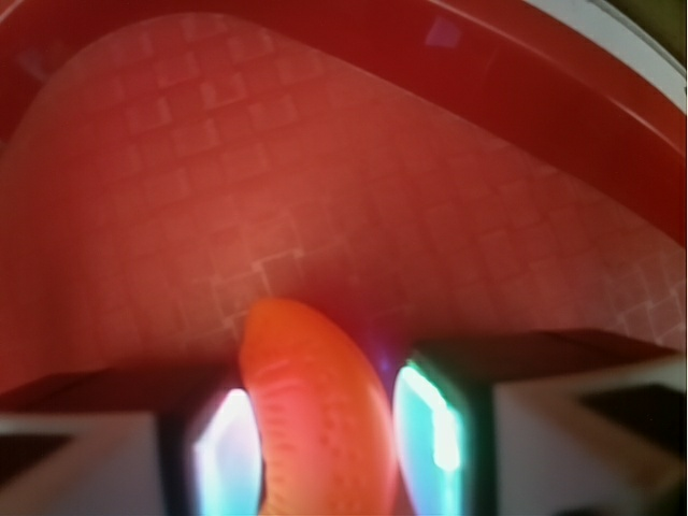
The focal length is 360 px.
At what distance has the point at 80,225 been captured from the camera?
7.0 cm

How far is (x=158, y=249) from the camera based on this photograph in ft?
0.23

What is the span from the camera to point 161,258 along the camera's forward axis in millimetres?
70

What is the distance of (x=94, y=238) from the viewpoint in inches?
2.75

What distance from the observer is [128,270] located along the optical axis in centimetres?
6.9

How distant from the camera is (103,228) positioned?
0.07 metres

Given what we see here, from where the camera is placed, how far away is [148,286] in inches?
2.73

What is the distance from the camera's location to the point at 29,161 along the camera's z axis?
0.07 metres
